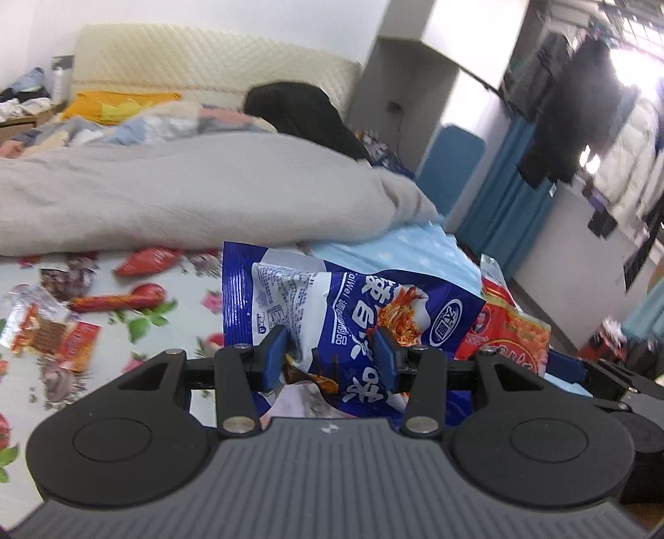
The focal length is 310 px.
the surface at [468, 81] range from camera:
1.58 m
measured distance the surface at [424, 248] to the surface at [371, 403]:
0.82 m
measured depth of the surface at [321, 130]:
1.08 m
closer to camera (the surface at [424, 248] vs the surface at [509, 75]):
the surface at [424, 248]
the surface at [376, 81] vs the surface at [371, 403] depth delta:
1.71 m
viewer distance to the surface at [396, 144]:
2.05 m
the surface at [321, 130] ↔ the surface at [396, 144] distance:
1.14 m
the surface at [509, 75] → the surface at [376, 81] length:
0.94 m
